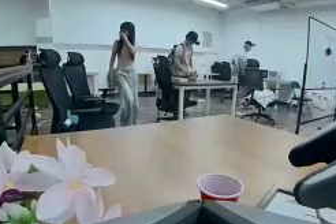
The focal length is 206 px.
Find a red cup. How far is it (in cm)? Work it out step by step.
Location: (220, 189)
Edge pixels: (197, 187), (242, 187)
Size in pixels = 242 - 197 = 45 px
Physical size ≈ 7.7 cm
Depth = focal length · physical size / size in pixels = 206 · 7.7 / 45 = 35.2 cm
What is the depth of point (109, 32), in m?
5.185
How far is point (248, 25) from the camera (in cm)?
613.3
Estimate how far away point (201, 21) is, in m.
6.370
